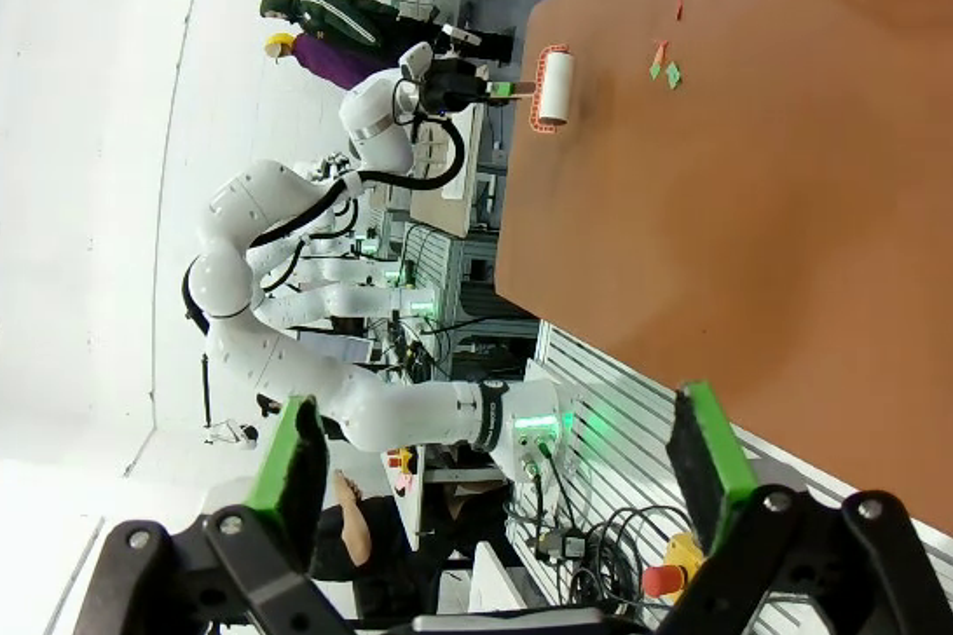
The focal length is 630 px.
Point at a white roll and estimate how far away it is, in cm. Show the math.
Location: (559, 61)
Edges: (552, 124), (559, 53)
Size in the image = √((559 − 552)² + (124 − 53)²) = 71 px
Real size ≈ 11.1 cm
Distance from the camera = focal length × real size / size in the image = 630 × 11.1 / 71 = 98.5 cm
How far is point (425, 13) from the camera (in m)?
4.649
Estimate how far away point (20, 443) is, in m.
3.456
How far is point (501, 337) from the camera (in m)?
2.375
